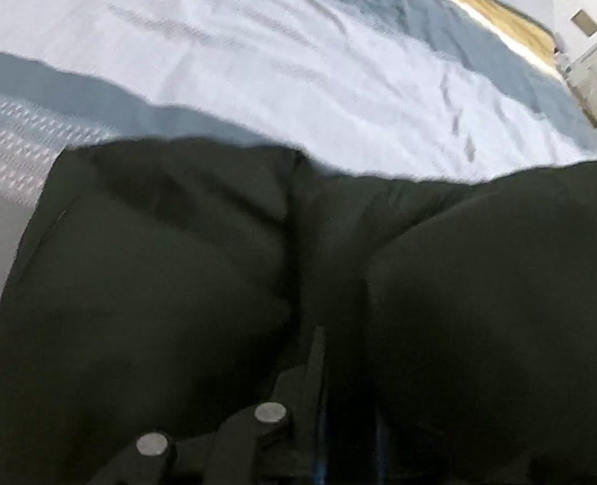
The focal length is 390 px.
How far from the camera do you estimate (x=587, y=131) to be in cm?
73.9

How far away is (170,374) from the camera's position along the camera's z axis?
116 millimetres

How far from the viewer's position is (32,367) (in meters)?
0.099

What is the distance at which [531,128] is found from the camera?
53.2cm

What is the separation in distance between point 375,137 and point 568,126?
2.089ft

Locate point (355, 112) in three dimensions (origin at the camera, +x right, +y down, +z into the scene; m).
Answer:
(0.051, -0.122, 0.348)

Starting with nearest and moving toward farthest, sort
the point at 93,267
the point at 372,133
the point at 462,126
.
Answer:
the point at 93,267 < the point at 372,133 < the point at 462,126

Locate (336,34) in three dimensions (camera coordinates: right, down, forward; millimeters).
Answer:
(38, -242, 404)

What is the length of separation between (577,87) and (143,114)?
1833mm

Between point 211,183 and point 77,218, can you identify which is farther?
point 211,183

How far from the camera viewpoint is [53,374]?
100mm

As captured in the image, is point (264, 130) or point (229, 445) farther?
point (264, 130)

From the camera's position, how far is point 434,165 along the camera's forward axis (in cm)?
36.4

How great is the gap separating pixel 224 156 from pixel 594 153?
871mm

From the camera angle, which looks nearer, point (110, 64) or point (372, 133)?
point (110, 64)

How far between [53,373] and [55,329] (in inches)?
0.58

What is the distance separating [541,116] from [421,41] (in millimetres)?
298

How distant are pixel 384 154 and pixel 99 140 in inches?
9.39

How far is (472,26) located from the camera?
679 mm

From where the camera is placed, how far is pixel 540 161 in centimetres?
48.2

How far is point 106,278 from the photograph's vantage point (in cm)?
12.3

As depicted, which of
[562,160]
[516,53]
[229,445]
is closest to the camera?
[229,445]

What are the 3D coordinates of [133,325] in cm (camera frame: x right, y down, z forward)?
(-5.5, 2.7, 11.8)
